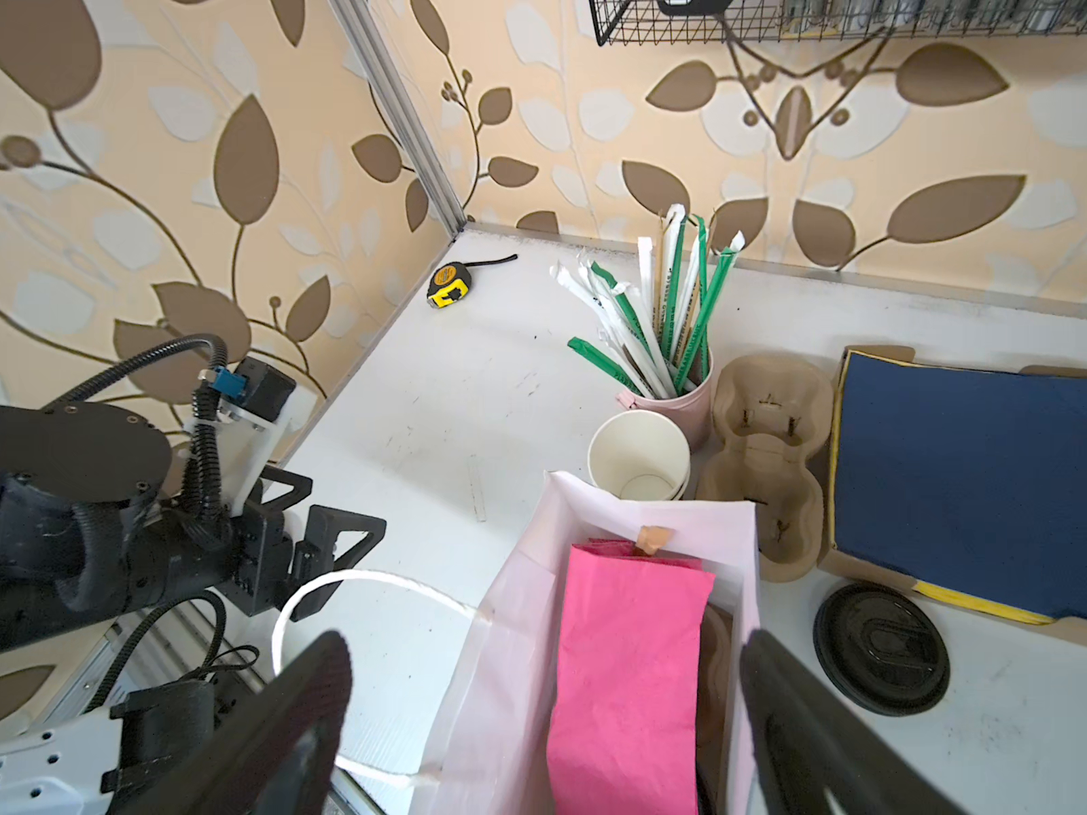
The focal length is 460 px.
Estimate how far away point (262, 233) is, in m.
0.664
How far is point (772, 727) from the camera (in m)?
0.085
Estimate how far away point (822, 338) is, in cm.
54.0
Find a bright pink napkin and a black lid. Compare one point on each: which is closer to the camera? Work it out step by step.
Bright pink napkin: at (621, 739), depth: about 26.5 cm
Black lid: at (879, 643), depth: about 35.6 cm
Comparison: 26.5 < 35.6
Closer: bright pink napkin
